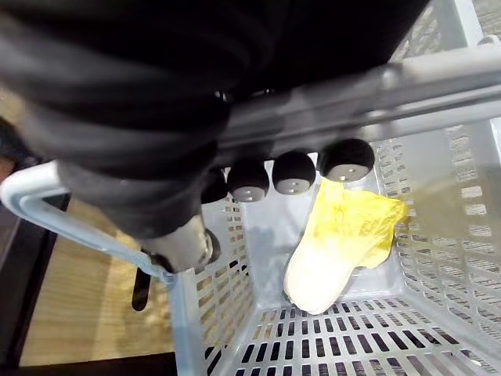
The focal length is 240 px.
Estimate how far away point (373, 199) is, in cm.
28.0
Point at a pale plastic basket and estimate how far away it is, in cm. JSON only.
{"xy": [227, 330], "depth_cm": 25.2}
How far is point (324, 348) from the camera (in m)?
0.240
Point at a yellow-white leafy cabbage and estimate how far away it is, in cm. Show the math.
Pixel: (337, 242)
Endpoints: (317, 313), (366, 191)
Span in the image = sqrt((366 - 317)^2 + (313 - 191)^2) = 131 px
Real span: about 16.2 cm
Distance = focal length * real span / span in the image = 240 * 16.2 / 131 = 29.7 cm
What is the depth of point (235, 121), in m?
0.075
